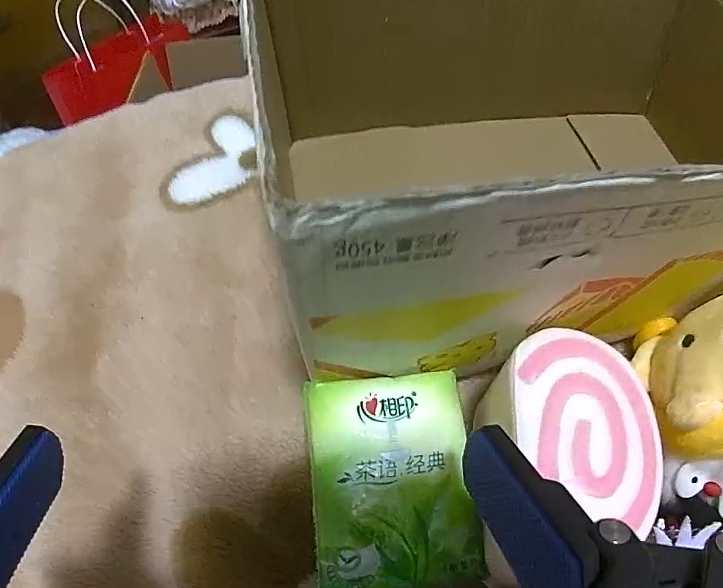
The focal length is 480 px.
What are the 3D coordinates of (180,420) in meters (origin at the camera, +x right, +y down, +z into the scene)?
(-0.069, 0.050, 0.172)

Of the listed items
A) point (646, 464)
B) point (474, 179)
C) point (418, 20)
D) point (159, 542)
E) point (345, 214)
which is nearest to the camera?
point (345, 214)

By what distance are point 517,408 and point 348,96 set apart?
168mm

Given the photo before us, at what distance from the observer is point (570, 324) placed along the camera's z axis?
16.0cm

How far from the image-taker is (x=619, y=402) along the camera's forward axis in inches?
5.04

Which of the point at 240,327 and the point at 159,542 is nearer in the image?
the point at 159,542

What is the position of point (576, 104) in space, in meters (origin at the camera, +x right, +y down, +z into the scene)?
(0.135, -0.111, 0.252)

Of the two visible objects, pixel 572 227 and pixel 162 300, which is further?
pixel 162 300

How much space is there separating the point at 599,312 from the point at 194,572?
0.171m

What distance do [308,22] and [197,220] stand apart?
0.109m

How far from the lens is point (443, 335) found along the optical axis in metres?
0.143

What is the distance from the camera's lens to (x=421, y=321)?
0.130 metres

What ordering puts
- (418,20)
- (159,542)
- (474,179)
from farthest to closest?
(474,179)
(418,20)
(159,542)

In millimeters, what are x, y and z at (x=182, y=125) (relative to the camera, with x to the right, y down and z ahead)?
(-105, -103, 260)

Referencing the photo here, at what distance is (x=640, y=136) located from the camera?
0.828 ft

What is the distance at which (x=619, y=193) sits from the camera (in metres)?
0.093

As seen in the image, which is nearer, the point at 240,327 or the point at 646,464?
the point at 646,464

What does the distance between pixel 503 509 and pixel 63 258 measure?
0.726 ft

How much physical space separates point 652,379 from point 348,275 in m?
0.129

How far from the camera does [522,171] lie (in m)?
0.234

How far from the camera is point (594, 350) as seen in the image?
5.44 inches

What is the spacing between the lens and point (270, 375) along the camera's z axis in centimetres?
18.5

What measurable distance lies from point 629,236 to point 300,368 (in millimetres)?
130
